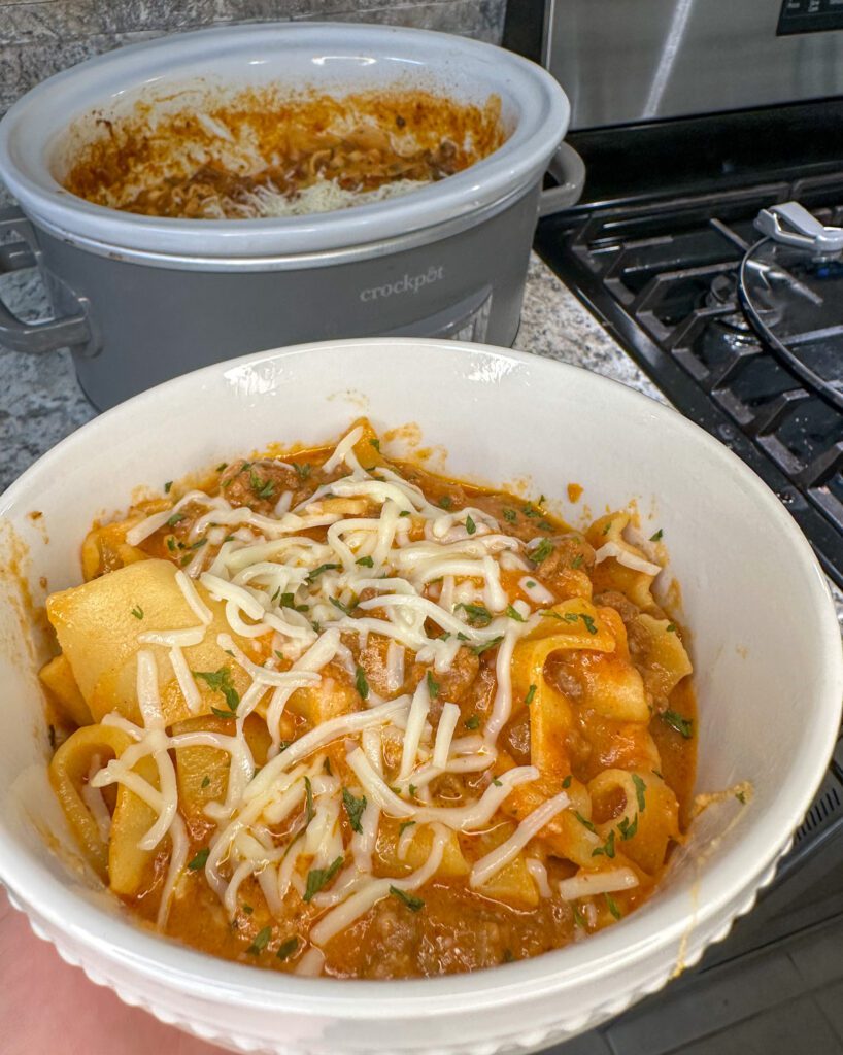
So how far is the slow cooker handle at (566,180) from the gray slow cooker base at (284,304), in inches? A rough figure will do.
about 11 inches
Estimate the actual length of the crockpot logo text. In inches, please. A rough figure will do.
about 2 inches
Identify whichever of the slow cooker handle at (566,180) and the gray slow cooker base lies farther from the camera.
the slow cooker handle
